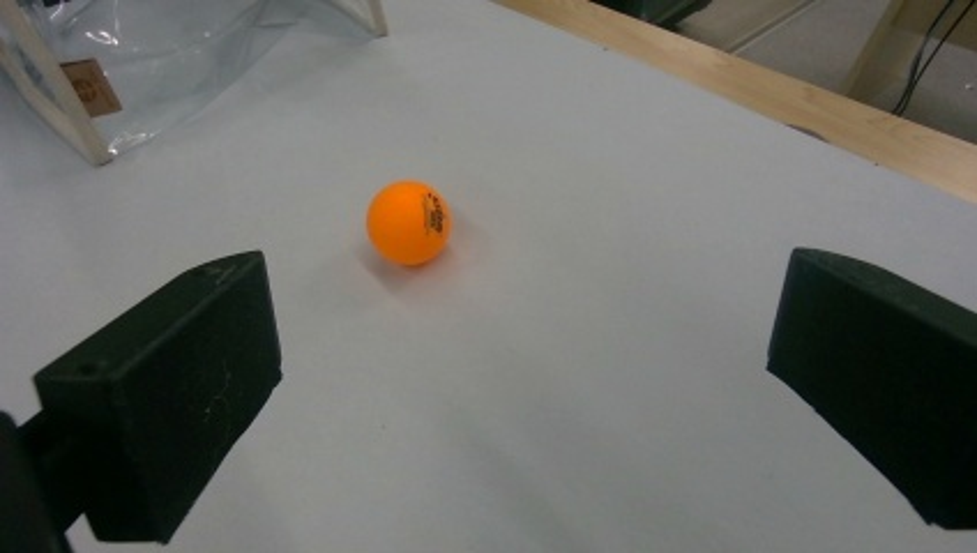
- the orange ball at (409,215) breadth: 38 mm
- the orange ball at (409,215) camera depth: 225 mm
